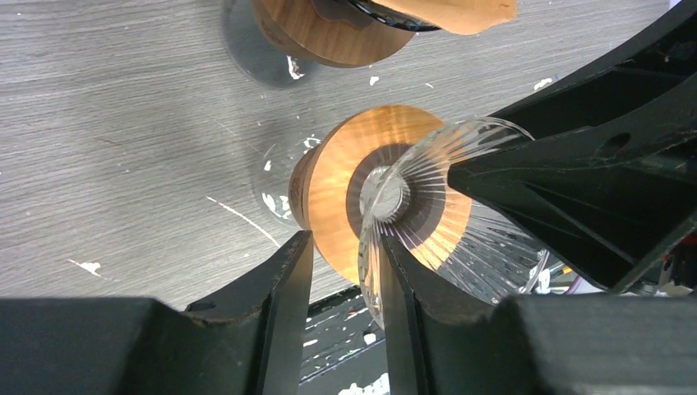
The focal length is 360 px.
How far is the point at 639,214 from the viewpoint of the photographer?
11.8 cm

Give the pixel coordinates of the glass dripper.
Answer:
(410, 156)

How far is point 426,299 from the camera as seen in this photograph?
7.9cm

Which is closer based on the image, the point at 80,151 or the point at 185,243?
the point at 80,151

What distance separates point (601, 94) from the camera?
0.436 feet

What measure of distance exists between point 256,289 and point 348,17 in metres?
0.135

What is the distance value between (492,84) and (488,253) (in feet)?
0.930

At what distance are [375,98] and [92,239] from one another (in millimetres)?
262

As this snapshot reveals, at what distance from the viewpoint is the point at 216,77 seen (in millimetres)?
278

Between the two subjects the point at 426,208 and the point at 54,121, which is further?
the point at 54,121

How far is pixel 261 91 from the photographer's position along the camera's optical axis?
29.5 cm

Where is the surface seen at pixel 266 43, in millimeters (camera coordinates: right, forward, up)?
(-67, 289, 128)

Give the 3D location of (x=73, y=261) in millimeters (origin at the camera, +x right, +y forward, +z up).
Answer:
(-201, 257, -45)

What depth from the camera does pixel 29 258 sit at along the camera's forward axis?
0.246 meters

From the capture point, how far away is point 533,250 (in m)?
0.171

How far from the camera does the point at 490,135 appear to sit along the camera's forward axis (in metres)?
0.157

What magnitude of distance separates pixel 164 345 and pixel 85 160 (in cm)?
27.6

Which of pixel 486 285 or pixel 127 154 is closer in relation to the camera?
pixel 486 285
